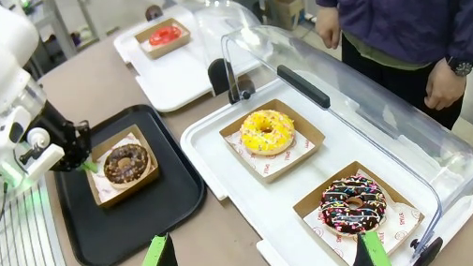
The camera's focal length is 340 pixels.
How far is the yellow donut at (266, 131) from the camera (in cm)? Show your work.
Actual size ≈ 9.1 cm
Edge pixels: (241, 133), (294, 133)
Size in pixels = 294 - 241 = 53 px
Distance = focal length × actual size / size in pixels = 340 × 9.1 / 53 = 58.4 cm
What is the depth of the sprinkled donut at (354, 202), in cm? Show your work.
Actual size ≈ 9.1 cm
Edge pixels: (321, 214), (384, 197)
Size in pixels = √((384 - 321)² + (214 - 197)²) = 65 px
Distance = focal length × actual size / size in pixels = 340 × 9.1 / 65 = 47.6 cm
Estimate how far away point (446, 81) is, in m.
0.570
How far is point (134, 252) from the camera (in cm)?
47.1
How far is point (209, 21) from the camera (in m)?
0.584
